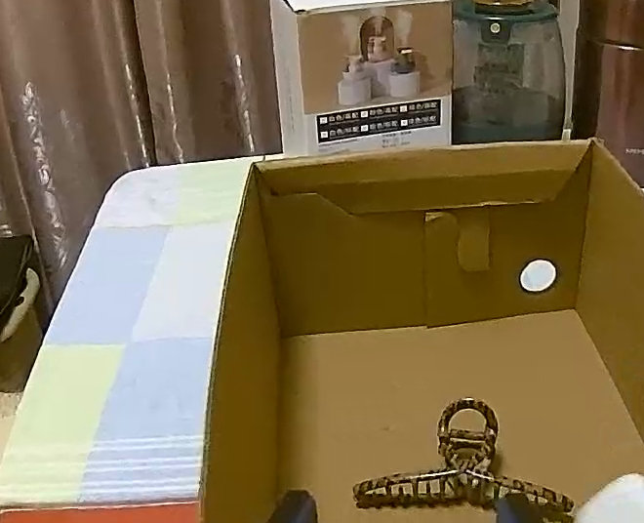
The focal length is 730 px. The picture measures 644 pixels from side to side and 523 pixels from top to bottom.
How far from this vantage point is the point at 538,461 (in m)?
0.382

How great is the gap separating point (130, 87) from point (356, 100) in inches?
38.58

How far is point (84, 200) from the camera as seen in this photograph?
161.6cm

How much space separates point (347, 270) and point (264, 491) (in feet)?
0.583

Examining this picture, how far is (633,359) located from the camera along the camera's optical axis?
1.279 feet

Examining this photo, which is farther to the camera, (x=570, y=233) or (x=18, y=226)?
(x=18, y=226)

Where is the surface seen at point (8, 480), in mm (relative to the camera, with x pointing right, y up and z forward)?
(-196, -129, 405)

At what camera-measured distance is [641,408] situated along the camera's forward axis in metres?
0.382

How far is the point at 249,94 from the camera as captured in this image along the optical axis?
1.461 metres

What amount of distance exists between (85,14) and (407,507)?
1.288m

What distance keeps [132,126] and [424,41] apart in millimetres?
1043

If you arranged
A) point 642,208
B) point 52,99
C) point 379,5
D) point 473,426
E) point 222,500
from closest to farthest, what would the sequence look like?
1. point 222,500
2. point 642,208
3. point 473,426
4. point 379,5
5. point 52,99

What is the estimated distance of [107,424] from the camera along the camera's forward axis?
43.8 centimetres

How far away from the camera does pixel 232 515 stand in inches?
9.79

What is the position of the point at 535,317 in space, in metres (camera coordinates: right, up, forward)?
(0.147, -0.038, 0.488)

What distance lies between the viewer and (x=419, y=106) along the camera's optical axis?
2.030ft

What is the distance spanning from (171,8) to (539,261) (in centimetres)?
108.1

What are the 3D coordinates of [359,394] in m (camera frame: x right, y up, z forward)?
(0.023, -0.082, 0.444)

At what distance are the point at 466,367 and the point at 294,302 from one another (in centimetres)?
12.1

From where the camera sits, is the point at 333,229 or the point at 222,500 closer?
the point at 222,500

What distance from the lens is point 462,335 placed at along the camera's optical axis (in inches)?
18.96

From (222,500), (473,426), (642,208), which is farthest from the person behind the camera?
(473,426)
